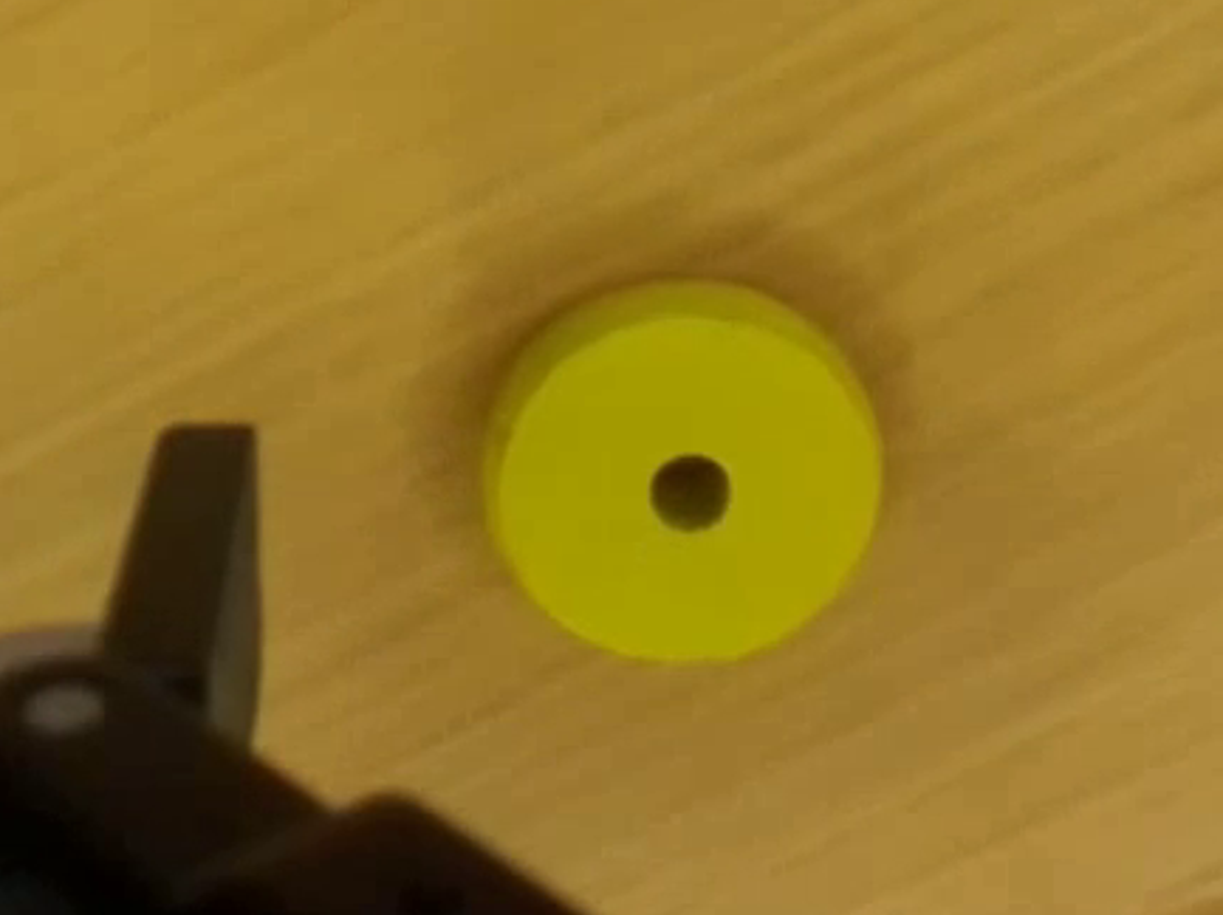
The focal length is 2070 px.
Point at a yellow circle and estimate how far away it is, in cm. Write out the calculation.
Position in the image: (690, 571)
Edges: (484, 473), (882, 473)
Size in the image = 882 − 484 = 398 px
True size ≈ 3.6 cm
Depth = focal length × true size ÷ size in the image = 2070 × 3.6 ÷ 398 = 18.7 cm
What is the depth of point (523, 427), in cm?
18.5
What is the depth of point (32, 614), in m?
0.203
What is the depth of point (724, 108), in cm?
18.8
